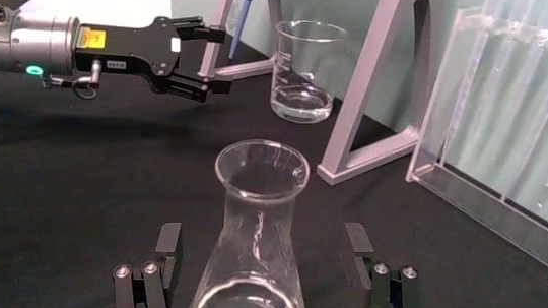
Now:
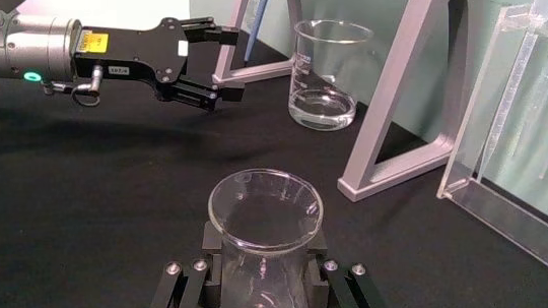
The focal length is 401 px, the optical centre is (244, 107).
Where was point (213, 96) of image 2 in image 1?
[205, 88]
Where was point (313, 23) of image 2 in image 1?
[292, 24]
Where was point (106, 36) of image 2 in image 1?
[103, 32]
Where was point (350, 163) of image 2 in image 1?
[328, 150]
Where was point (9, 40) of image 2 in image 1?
[14, 35]
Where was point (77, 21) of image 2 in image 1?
[76, 19]
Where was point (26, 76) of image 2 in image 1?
[29, 70]
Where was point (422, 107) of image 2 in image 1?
[393, 101]
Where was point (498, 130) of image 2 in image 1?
[457, 118]
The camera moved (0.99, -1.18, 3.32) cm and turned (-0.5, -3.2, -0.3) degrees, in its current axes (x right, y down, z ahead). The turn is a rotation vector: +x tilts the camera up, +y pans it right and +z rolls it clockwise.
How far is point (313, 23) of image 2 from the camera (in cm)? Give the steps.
Same point in image 1: (292, 24)
Lens distortion: small
Corrected for the turn = (292, 24) rotated by (0.5, 3.2, 0.3) degrees = (315, 20)
Disparity in y = 20 − 23 = -3 px, too small to triangulate
Estimated depth ≈ 52.0 cm
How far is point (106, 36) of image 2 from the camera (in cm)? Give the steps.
Same point in image 1: (103, 32)
Lens distortion: small
Corrected for the turn = (103, 32) rotated by (0.5, 3.2, 0.3) degrees = (128, 29)
Disparity in x = 128 − 106 = 22 px
Pixels from centre = 128 − 244 = -116 px
Depth = (focal length × move right − pixels from centre × move ahead) / disparity = (401 × 0.99 − (-116) × 3.32) / 22 = (396.99 − (-385.12)) / 22 = 782.11 / 22 = 35.6 cm
